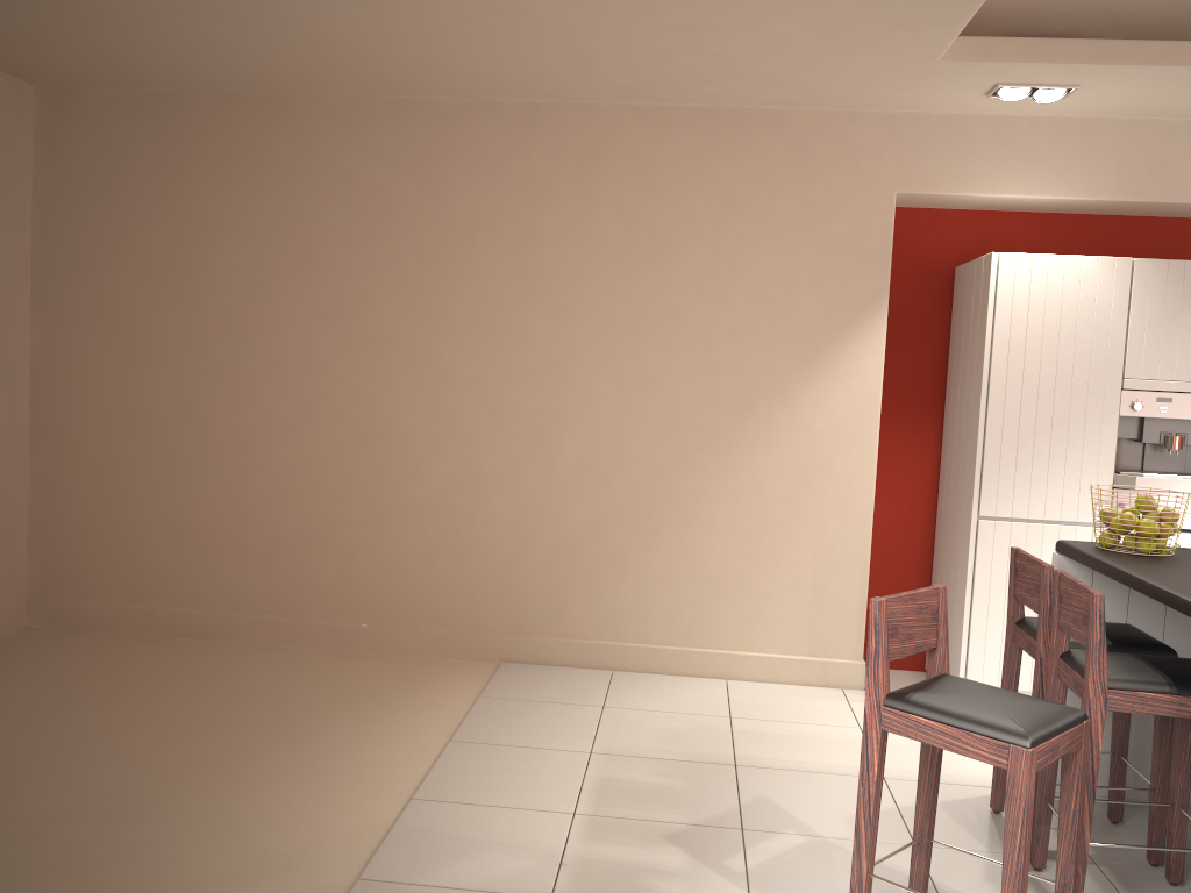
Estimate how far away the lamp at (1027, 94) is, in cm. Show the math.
Opposite edges: (990, 93), (1068, 95)
Actual size ~ 35.9 cm
Size in pixels = sqrt((1068 - 990)**2 + (95 - 93)**2) = 78 px
Focal length ~ 1030 px
Distance from the camera = focal length * actual size / size in pixels = 1030 * 35.9 / 78 = 474.1 cm
